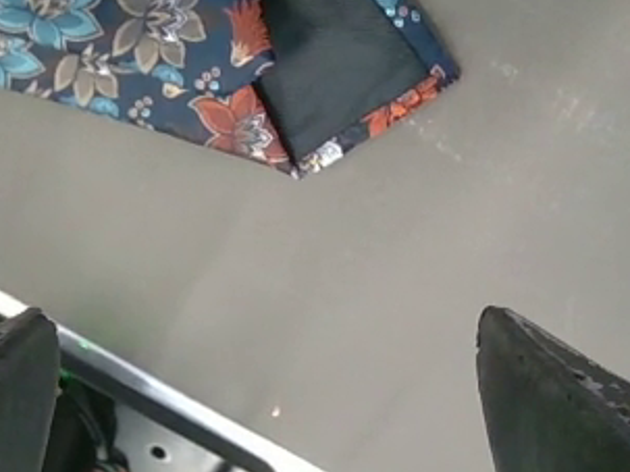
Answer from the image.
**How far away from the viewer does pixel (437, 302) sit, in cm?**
The camera is 28.5 centimetres from pixel (437, 302).

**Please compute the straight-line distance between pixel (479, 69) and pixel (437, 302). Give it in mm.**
Around 84 millimetres, point to point.

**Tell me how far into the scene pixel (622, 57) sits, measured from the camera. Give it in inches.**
Pixel (622, 57) sits about 9.3 inches away.

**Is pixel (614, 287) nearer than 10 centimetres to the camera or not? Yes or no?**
no

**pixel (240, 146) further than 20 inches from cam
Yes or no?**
no

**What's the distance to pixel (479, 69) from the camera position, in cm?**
Around 24.5 centimetres.

